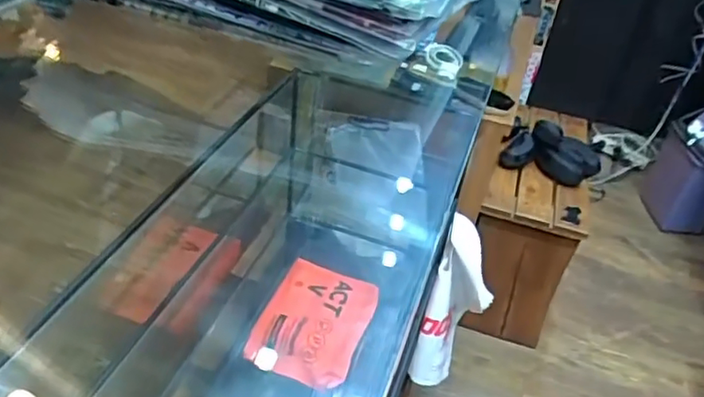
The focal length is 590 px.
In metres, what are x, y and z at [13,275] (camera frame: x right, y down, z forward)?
(-1.090, 0.248, 1.913)

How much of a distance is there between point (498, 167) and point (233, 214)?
0.764m

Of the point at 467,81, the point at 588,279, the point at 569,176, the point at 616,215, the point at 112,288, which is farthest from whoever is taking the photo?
the point at 616,215

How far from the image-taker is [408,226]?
1.388 metres

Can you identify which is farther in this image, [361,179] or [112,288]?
[112,288]

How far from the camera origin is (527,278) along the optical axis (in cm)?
179.5

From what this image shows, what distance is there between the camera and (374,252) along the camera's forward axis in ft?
4.602

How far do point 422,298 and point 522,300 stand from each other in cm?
64.2

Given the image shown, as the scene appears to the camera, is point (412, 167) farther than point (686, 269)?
No

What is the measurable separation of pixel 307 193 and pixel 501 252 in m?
0.625

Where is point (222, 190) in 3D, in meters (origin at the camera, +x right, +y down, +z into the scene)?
(-0.308, -0.018, 1.411)

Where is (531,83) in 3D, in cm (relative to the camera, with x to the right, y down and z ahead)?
(68.0, -43.6, 224.7)

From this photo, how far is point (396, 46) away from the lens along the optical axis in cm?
41.0

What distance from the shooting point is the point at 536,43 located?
7.027ft

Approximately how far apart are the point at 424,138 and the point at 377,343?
46.7 cm

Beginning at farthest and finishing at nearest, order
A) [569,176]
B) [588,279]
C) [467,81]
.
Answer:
[588,279]
[569,176]
[467,81]

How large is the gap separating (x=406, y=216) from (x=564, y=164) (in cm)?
57.2

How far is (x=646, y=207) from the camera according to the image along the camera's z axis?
2598 mm

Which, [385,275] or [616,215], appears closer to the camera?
[385,275]

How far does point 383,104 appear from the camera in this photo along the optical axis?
135.0 cm

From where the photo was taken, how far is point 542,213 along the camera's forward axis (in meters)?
1.535

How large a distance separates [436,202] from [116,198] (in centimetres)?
126.1

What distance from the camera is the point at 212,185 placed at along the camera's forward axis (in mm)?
1406
